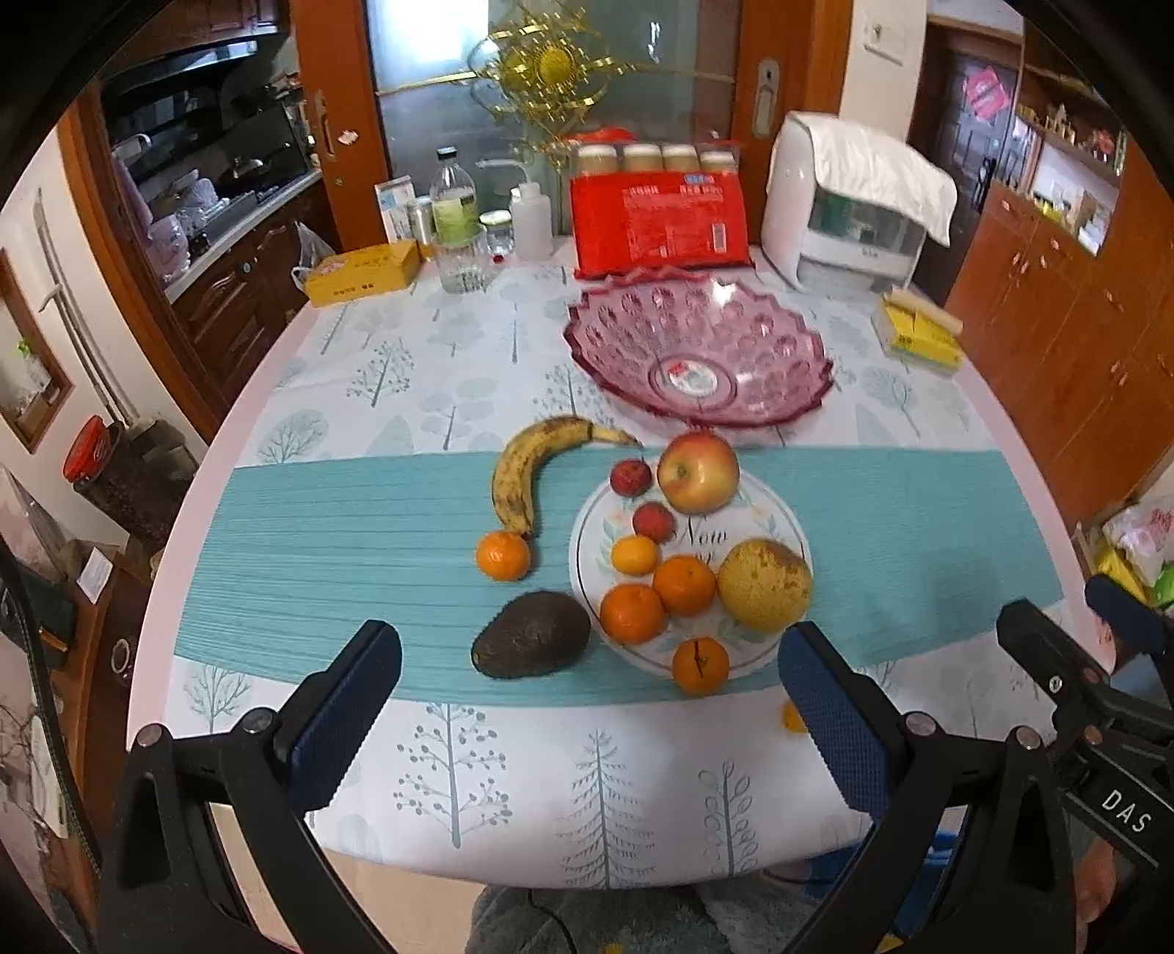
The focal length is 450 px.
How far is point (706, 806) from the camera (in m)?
0.243
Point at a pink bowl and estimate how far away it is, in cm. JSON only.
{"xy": [703, 349], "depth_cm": 49.9}
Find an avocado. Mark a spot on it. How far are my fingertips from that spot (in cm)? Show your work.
Where the fingertips would meet: pixel (583, 614), depth ≈ 13.1 cm
Avocado: pixel (540, 630), depth ≈ 26.9 cm
Ahead = object depth − fingertip depth = 26.9 − 13.1 = 13.8 cm
Right of the fingertips ≈ -2.7 cm
Down from the fingertips ≈ 4.7 cm
Distance = √(ahead² + right² + down²) = √(13.8² + (-2.7)² + 4.7²) = 14.8 cm
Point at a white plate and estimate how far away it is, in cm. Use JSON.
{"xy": [756, 511], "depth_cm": 37.7}
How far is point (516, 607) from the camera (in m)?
0.282
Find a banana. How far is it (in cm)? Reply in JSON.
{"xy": [511, 488], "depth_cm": 35.8}
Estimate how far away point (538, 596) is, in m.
0.285
